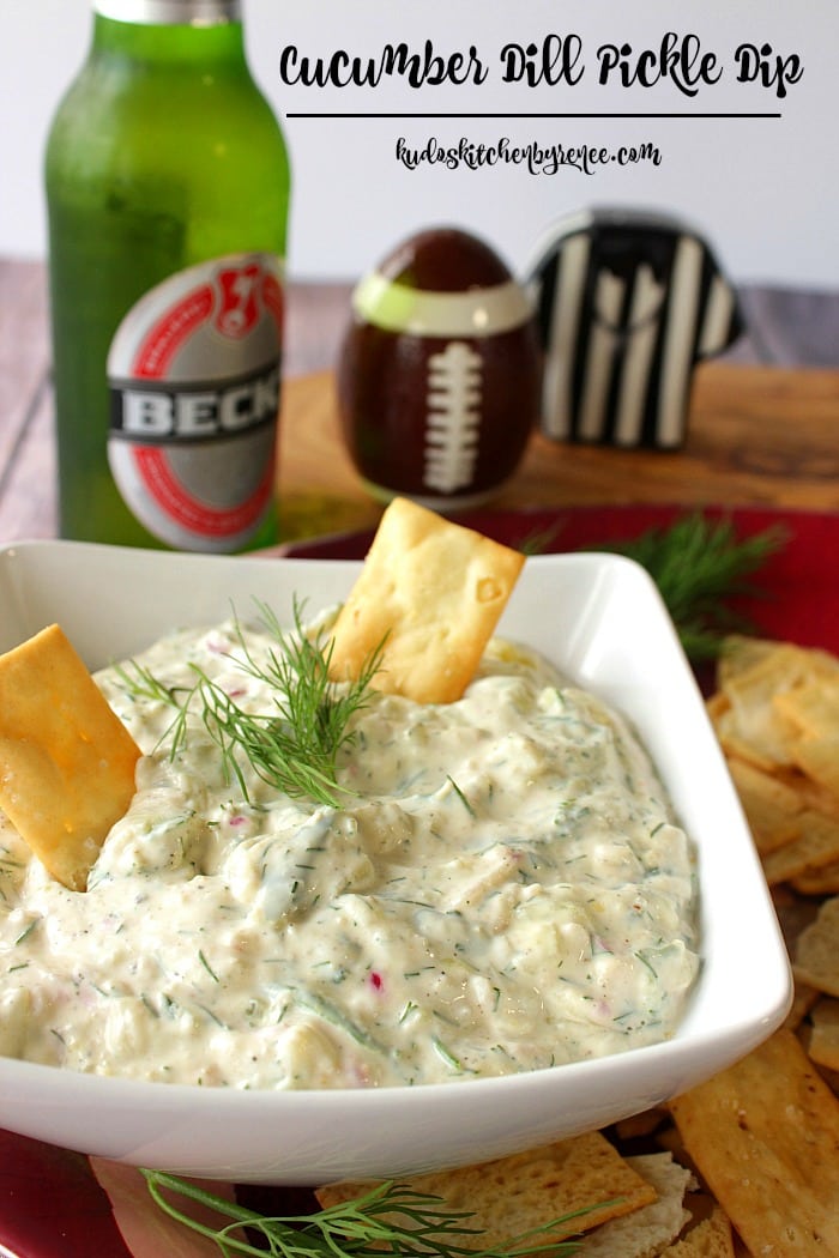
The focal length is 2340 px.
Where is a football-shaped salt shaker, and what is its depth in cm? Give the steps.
Pixel: (438, 372)
Endpoints: (433, 507), (448, 228)
Span in the image = √((448 − 433)² + (507 − 228)²) = 279 px
Actual span ≈ 7.5 cm
Distance = focal length × actual span ÷ span in the image = 2340 × 7.5 ÷ 279 = 62.9 cm
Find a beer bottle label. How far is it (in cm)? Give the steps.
Pixel: (200, 403)
Endpoints: (185, 549), (215, 259)
Span in the image = √((215 − 185)² + (549 − 259)²) = 292 px
Actual span ≈ 7.1 cm
Distance = focal length × actual span ÷ span in the image = 2340 × 7.1 ÷ 292 = 56.9 cm
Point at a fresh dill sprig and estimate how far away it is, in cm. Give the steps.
Pixel: (288, 721)
Endpoints: (125, 683), (349, 724)
Span in the image = √((349 − 125)² + (724 − 683)²) = 228 px
Actual span ≈ 4.2 cm
Distance = focal length × actual span ÷ span in the image = 2340 × 4.2 ÷ 228 = 43.1 cm
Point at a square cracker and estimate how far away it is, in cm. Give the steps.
Pixel: (531, 1191)
Endpoints: (323, 1204), (650, 1184)
Span in the image = √((650 − 323)² + (1204 − 1184)²) = 328 px
Actual span ≈ 5.8 cm
Distance = focal length × actual span ÷ span in the image = 2340 × 5.8 ÷ 328 = 41.4 cm
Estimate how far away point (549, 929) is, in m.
0.40
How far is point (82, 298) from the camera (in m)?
0.57
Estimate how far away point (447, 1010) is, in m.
0.39
